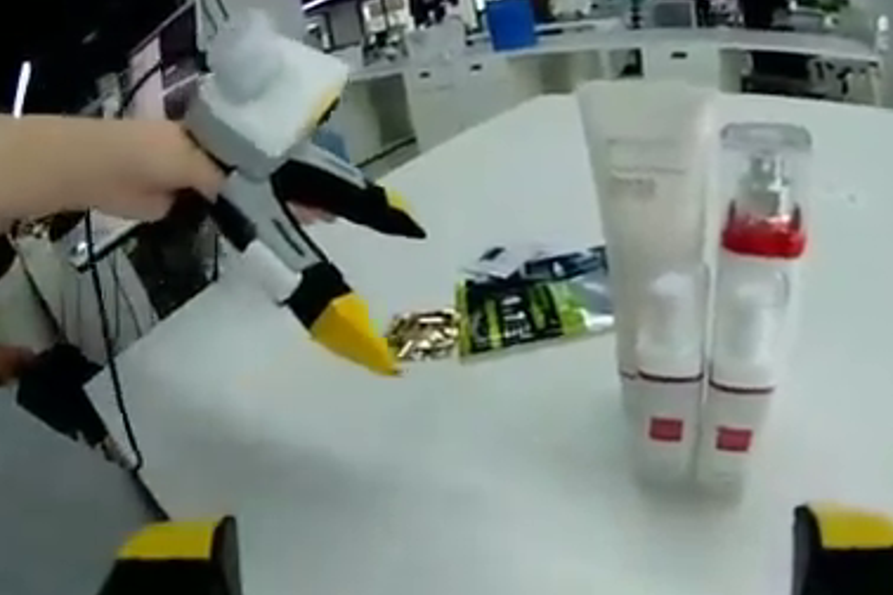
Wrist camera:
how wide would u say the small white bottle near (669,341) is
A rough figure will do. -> approximately 1 inch
